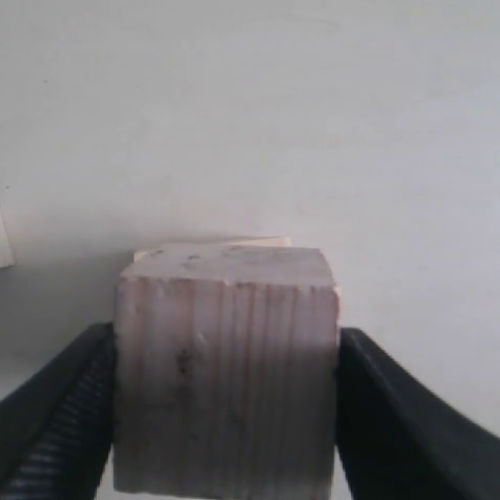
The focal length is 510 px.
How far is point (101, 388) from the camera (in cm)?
10.0
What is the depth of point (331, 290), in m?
0.103
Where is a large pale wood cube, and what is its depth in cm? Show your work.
Pixel: (228, 328)
Opposite edges: (116, 369), (333, 374)
Size in the image = sqrt((333 - 116)^2 + (374 - 369)^2) = 217 px
Physical size ≈ 4.4 cm
Distance from the camera = focal length * physical size / size in the image = 510 * 4.4 / 217 = 10.3 cm
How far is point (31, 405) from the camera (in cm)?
7.9
